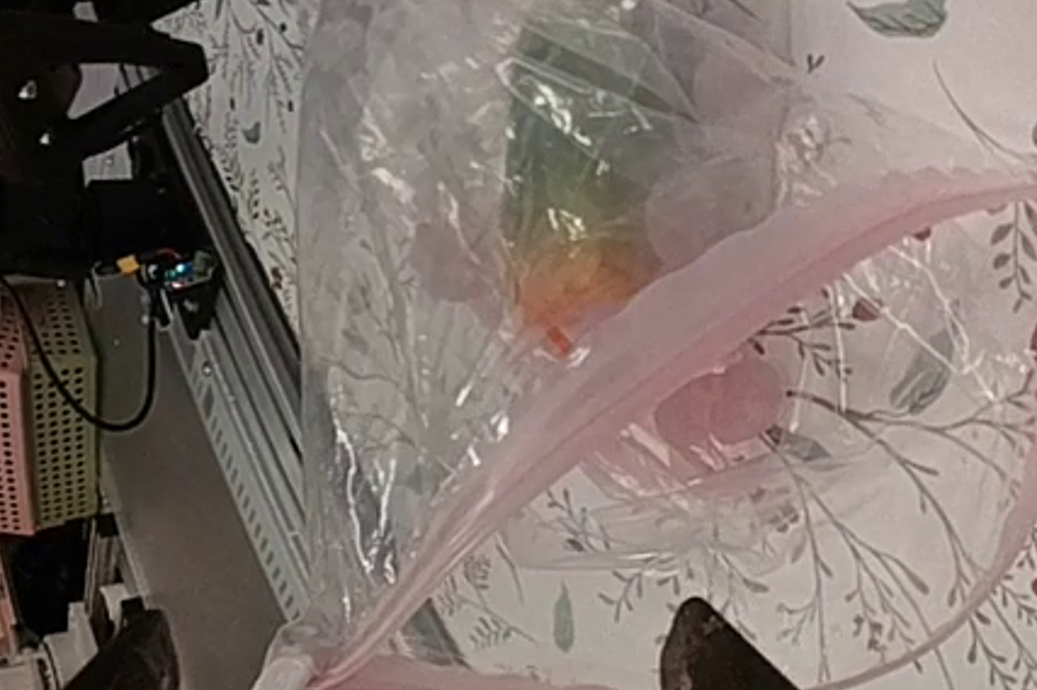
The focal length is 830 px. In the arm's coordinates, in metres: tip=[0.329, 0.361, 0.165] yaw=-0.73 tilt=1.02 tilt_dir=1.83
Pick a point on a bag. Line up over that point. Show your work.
Bag: pixel (790, 338)
Spot straight below the gripper: (902, 436)
Error right in the image ~ -0.035 m
Error up in the image ~ 0.025 m
Image right, in the arm's axes = (cos(yaw), sin(yaw)) = (cos(-0.73), sin(-0.73)) = (0.745, -0.667)
Image up, in the arm's axes = (-sin(yaw), cos(yaw)) = (0.667, 0.745)
Move = error right * image right + error up * image up = -0.035 * (0.745, -0.667) + 0.025 * (0.667, 0.745) = (-0.009, 0.042) m
New position = tip + move = (0.329, 0.361) + (-0.009, 0.042) = (0.320, 0.403) m
Distance to move = sqrt((-0.009)**2 + 0.042**2) = 0.043 m
Lined up before the move (within 0.02 m)? 0.043 >= 0.02, so no
